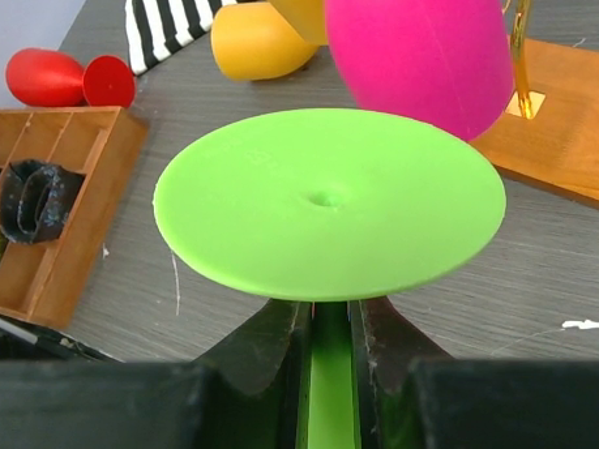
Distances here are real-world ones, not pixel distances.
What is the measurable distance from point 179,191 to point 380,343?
5.2cm

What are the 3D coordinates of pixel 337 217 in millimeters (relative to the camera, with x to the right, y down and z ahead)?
(8, -1, 105)

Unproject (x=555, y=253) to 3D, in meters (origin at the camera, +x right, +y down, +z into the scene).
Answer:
(0.193, 0.022, 0.372)

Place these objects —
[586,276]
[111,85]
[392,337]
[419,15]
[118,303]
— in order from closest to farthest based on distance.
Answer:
[392,337]
[419,15]
[586,276]
[118,303]
[111,85]

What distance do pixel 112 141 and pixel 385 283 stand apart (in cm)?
58.6

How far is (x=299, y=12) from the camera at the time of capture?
1.014 ft

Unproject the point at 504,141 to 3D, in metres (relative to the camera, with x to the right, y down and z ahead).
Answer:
(0.167, -0.067, 0.404)

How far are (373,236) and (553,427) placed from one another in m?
0.07

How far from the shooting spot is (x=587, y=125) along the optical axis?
1.230 ft

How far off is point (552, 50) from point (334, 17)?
285 mm

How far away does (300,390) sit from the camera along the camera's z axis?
0.10 meters

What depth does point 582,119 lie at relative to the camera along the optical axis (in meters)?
0.38

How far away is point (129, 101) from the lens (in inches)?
27.22

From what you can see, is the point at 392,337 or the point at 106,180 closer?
the point at 392,337

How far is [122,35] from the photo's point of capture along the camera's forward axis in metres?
0.77

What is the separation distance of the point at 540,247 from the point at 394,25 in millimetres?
251

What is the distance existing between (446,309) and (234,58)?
33.5 centimetres

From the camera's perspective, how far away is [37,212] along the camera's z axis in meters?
0.61

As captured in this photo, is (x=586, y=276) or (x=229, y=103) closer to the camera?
(x=586, y=276)

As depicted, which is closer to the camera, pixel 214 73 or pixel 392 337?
pixel 392 337

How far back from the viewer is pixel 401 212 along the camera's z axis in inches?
4.10

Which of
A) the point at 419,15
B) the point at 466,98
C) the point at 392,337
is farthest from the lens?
the point at 466,98

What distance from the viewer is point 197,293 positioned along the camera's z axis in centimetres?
52.0
